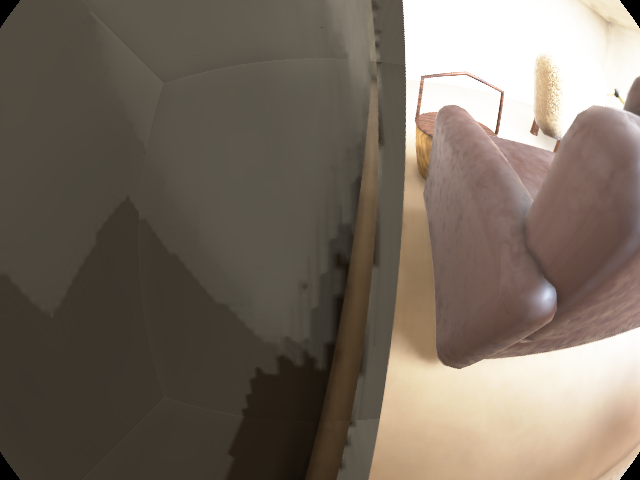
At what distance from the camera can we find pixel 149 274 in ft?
0.290

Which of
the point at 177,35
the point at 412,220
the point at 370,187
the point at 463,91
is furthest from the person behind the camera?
the point at 463,91

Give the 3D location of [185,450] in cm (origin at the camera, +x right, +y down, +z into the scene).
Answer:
(-9.0, 14.1, 8.9)

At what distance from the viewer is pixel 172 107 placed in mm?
87

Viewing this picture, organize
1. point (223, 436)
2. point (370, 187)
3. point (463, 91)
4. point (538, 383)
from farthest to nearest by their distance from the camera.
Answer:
point (463, 91), point (370, 187), point (538, 383), point (223, 436)

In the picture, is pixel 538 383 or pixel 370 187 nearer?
pixel 538 383

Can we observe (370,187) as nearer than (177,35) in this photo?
No

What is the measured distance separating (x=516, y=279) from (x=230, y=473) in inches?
17.99

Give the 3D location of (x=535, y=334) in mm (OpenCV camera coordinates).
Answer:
(429, 188, 290)

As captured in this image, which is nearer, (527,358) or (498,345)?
(498,345)

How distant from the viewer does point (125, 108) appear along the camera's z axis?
0.061 metres

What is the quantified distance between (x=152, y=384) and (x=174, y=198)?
9.9cm

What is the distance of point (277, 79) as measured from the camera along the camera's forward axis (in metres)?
0.192

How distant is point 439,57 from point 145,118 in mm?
4612

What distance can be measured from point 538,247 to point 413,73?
4333 millimetres

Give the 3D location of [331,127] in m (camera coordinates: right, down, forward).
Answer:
(0.024, -0.237, 0.448)

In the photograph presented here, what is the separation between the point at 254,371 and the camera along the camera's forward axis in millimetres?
195

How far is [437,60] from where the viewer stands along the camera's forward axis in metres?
2.792

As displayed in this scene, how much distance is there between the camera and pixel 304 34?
23.7 centimetres

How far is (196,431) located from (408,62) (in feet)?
15.158

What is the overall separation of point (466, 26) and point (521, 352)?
4.617m

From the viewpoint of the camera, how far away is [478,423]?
48.2 cm

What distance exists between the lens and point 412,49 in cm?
277.7
